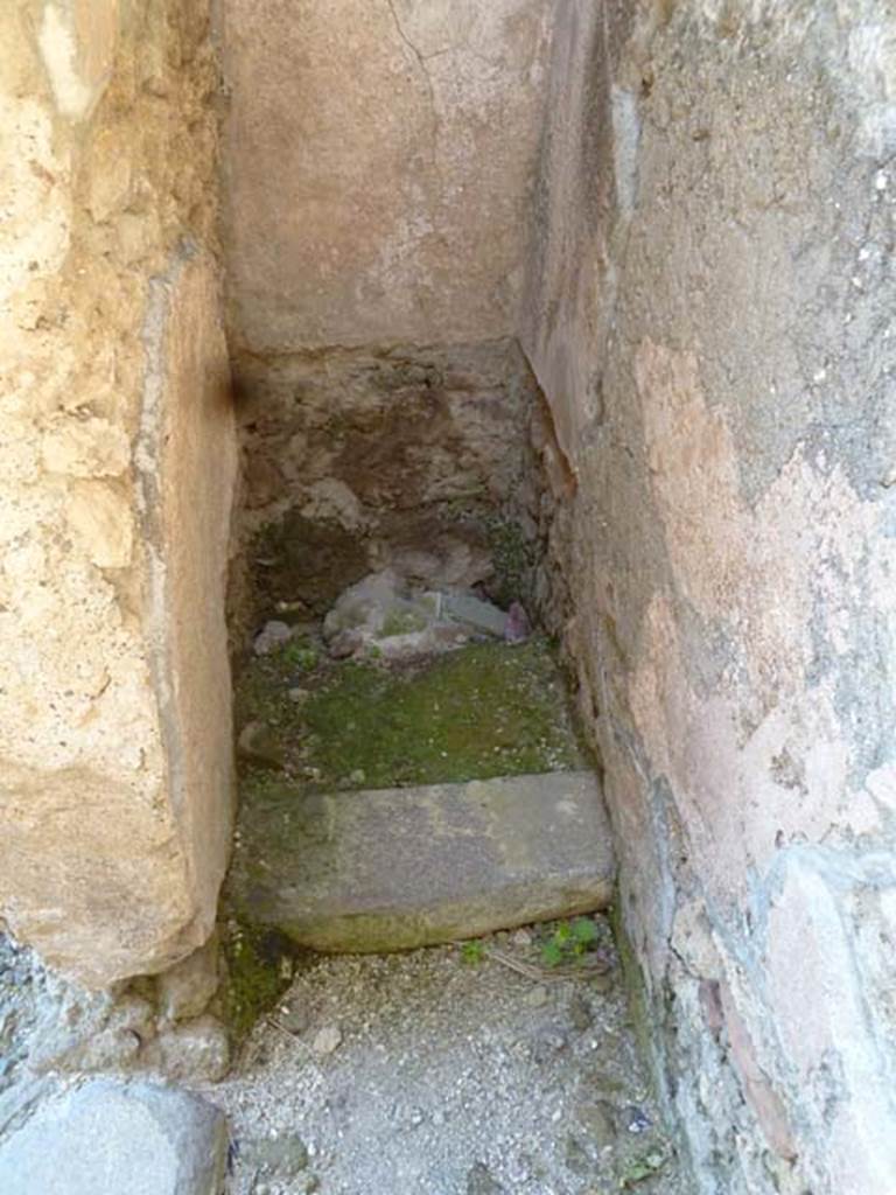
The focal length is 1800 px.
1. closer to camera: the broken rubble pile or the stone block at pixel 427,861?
the stone block
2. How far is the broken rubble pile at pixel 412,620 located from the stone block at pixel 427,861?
0.75 m
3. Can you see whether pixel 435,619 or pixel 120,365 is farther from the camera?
pixel 435,619
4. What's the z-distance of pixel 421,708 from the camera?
3.40 m
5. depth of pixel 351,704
3.44 m
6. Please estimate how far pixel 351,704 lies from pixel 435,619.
0.36 m
